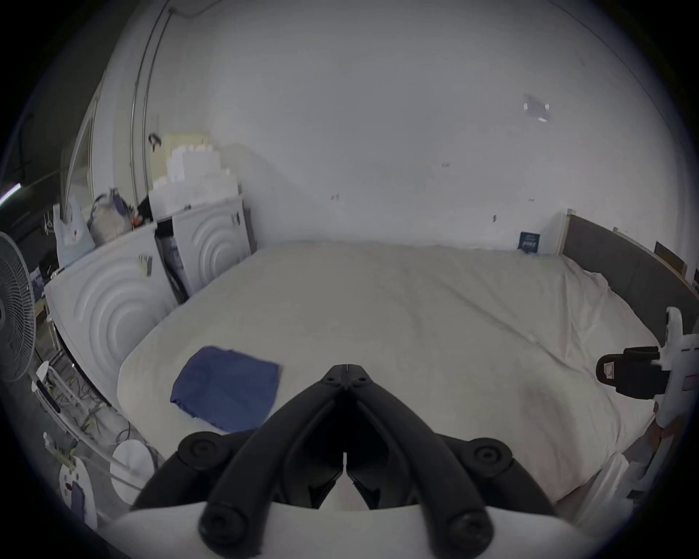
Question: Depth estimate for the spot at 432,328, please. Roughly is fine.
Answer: 19 inches, roughly.

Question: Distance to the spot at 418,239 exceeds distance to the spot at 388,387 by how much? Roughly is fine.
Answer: 33 inches more distance.

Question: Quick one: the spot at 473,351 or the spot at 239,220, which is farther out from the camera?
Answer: The spot at 239,220 is the more distant one.

